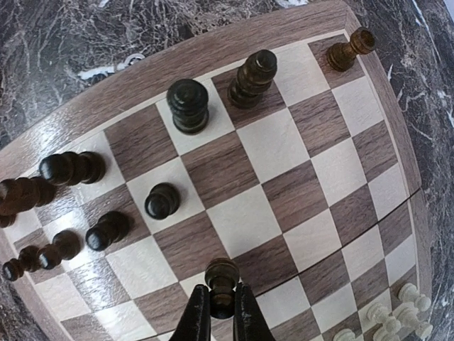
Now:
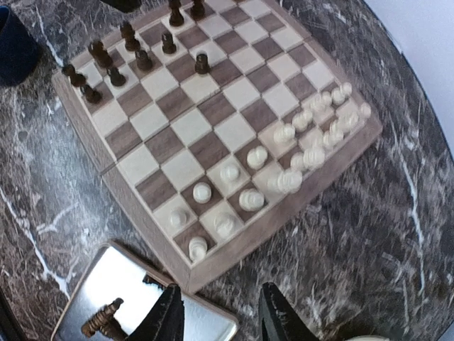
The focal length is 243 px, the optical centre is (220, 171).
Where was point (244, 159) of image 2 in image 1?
out of view
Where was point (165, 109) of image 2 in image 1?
[150, 316]
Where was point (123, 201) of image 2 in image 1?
out of view
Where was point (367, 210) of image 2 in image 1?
out of view
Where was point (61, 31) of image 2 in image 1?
out of view
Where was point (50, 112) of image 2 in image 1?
out of view
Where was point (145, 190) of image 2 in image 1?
out of view
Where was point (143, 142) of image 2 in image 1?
out of view
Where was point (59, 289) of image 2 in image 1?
out of view
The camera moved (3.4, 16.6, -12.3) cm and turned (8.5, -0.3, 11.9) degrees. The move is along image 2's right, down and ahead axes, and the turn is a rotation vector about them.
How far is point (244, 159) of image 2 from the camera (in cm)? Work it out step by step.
In image 1: out of view, so can't triangulate
Depth by eye: about 22.8 cm
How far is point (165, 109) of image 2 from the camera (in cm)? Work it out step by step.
In image 1: (150, 316)
Lens distortion: too large to triangulate
Depth by eye: about 22.8 cm
